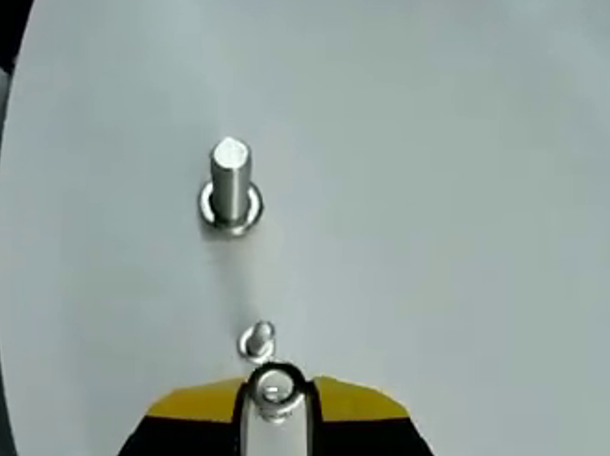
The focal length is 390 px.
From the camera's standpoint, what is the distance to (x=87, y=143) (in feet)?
0.78

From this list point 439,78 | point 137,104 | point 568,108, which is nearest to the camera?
point 137,104

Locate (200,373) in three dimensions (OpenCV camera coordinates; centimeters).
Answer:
(-5.5, 8.0, 19.7)

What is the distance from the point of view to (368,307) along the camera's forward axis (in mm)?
228

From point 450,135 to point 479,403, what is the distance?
20.2 centimetres

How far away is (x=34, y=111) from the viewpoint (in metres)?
0.24

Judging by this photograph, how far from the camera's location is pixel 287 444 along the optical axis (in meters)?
0.19

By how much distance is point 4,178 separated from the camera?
0.22 metres

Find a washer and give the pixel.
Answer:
[276, 388]

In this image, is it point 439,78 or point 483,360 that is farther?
point 439,78

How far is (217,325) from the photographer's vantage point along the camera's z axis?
0.21 meters

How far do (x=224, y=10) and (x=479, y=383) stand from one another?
0.37 metres

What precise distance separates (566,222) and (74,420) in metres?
0.39

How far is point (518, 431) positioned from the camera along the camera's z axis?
8.31 inches

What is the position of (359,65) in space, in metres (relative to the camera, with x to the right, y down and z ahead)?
(0.049, -0.137, 0.310)

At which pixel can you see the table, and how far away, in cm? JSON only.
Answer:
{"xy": [474, 191], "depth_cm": 27.8}

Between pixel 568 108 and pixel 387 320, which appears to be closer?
pixel 387 320

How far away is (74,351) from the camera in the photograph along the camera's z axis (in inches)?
7.30

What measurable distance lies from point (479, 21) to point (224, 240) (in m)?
0.40

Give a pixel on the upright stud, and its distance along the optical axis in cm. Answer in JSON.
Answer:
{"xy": [231, 183], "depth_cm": 18.1}
